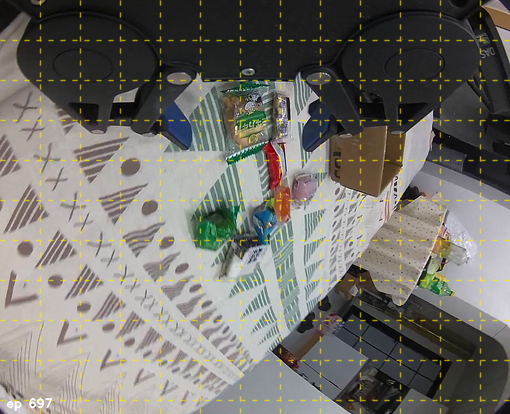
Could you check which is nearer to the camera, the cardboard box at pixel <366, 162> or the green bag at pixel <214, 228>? The green bag
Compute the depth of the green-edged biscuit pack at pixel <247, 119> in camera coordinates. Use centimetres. Approx. 23.0 centimetres
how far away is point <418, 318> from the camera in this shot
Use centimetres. Approx. 241.7 centimetres
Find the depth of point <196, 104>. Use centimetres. Approx. 20.6 centimetres
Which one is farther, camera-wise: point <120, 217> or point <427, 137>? Point <427, 137>
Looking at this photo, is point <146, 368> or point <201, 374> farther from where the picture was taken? Point <201, 374>
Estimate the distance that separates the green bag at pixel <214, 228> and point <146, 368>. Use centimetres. Approx. 26.4 centimetres
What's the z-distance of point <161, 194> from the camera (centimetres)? Approx. 21.7 centimetres
